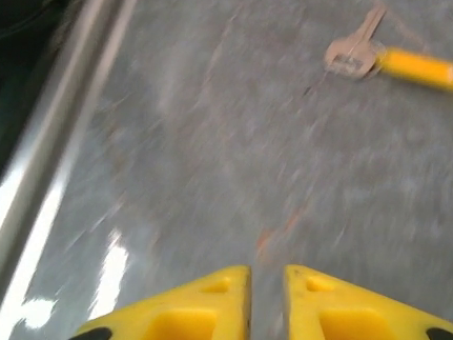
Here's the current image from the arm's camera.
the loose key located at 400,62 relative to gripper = 6.5 centimetres right, 1.4 centimetres up, 12.6 centimetres forward
